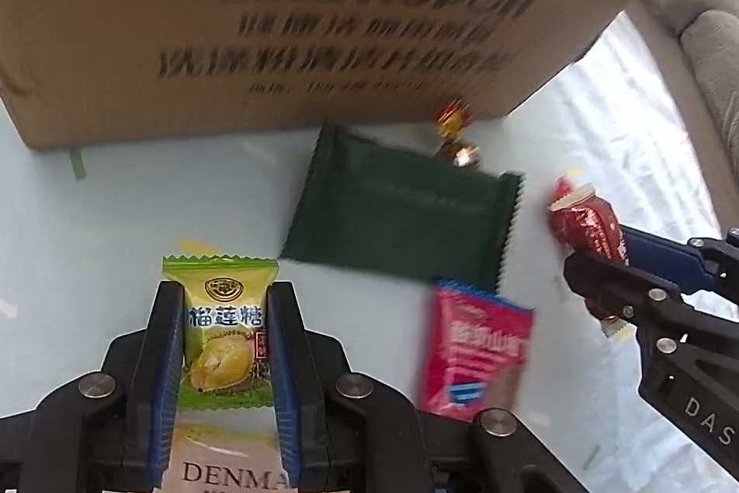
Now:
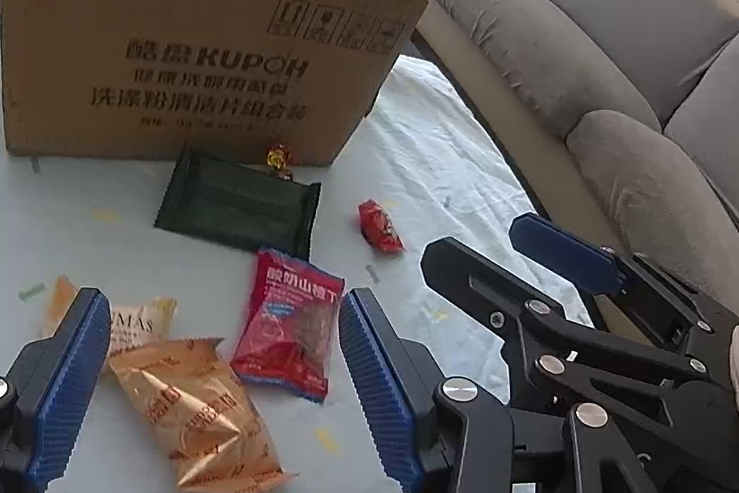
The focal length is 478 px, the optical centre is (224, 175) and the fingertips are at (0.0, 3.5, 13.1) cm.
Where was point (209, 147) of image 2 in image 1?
[355, 118]
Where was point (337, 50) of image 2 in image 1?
out of view
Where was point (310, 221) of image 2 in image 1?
[504, 232]
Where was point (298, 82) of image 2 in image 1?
[511, 24]
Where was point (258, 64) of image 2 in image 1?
out of view
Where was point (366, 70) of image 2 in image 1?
[601, 6]
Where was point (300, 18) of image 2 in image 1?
out of view
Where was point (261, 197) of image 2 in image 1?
[439, 201]
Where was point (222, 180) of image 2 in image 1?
[382, 178]
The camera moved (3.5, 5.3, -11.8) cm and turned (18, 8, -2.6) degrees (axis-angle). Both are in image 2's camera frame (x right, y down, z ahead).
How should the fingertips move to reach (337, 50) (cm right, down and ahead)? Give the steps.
Match in image 1: out of view, so can't triangulate
Depth ≈ 25.8 cm
Right of the camera ≈ 6.4 cm
Down from the camera ≈ -7.1 cm
From the fingertips = (right, down, depth) - fingertips = (6.4, -7.1, 25.8) - (0.0, 3.5, 13.1) = (6.4, -10.6, 12.7) cm
Would closing now pinch that exact spot? no
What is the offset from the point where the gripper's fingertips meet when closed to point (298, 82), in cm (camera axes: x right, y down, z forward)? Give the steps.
Match in image 1: (511, 24)
Lens distortion: too large to triangulate
Depth ≈ 27.3 cm
Right of the camera = (x - centre x) · depth / focal length = (298 - 224) · 27.3 / 478 = 4.2 cm
Down from the camera = (y - centre y) · depth / focal length = (82 - 175) · 27.3 / 478 = -5.3 cm
From the fingertips = (right, down, depth) - fingertips = (4.2, -5.3, 27.3) - (0.0, 3.5, 13.1) = (4.2, -8.8, 14.2) cm
Would closing now pinch that exact spot? no
